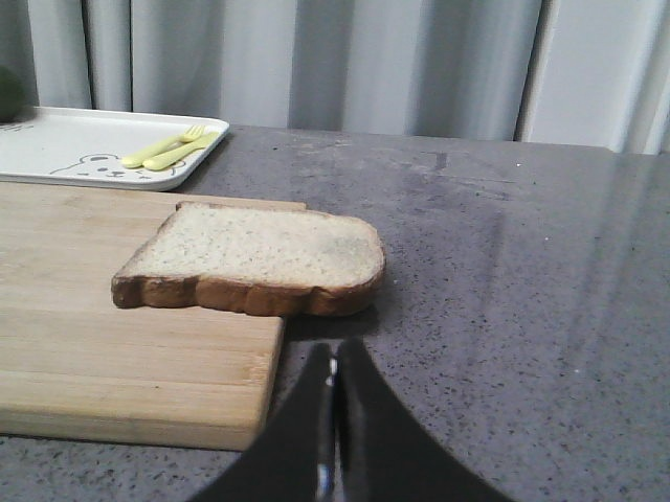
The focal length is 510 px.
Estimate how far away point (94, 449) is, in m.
0.20
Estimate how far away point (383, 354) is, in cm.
26.6
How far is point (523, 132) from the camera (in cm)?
72.6
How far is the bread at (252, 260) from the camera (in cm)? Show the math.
Actual span ≈ 13.7 cm
Edges: (134, 253), (384, 268)
Span in pixels = √((384 − 134)² + (268 − 253)²) = 250 px
Depth = focal length × actual span / span in pixels = 510 × 13.7 / 250 = 27.9 cm
